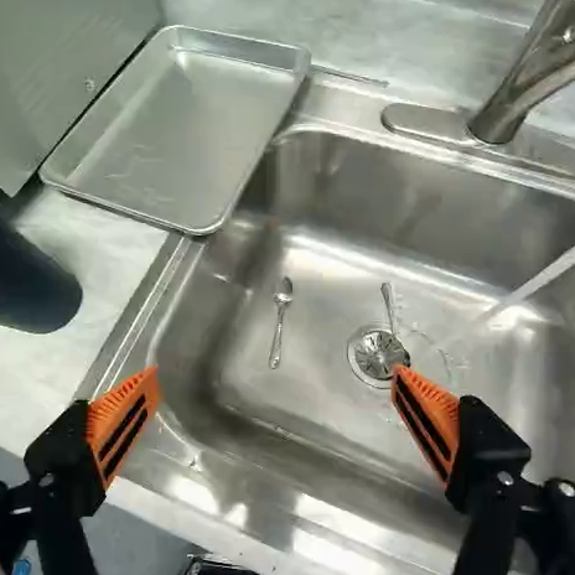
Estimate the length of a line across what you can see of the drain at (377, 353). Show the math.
True span: about 9.7 cm
Opposite edges: (356, 375), (395, 336)
Apparent span = sqrt((395 - 356)^2 + (375 - 336)^2) = 55 px
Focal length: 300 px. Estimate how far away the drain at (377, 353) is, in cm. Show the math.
Depth = focal length * true span / apparent span = 300 * 9.7 / 55 = 52.9 cm
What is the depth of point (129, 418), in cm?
14.7
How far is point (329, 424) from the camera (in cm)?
46.9
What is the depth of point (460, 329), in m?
0.509
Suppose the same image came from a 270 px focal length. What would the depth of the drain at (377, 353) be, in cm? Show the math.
Depth = focal length * true span / apparent span = 270 * 9.7 / 55 = 47.6 cm
